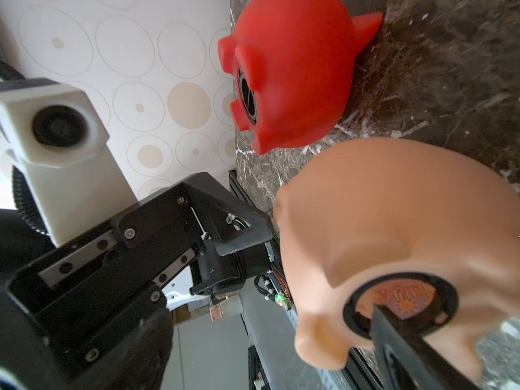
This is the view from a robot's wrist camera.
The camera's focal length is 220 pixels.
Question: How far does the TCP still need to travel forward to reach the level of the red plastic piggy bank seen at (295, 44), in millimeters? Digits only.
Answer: 102

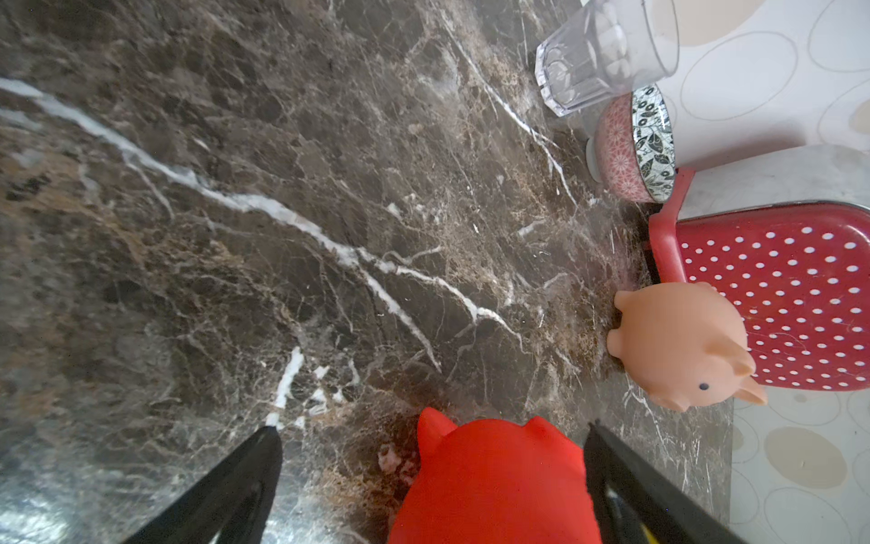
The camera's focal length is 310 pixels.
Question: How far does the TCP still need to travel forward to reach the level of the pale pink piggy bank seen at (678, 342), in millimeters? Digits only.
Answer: 160

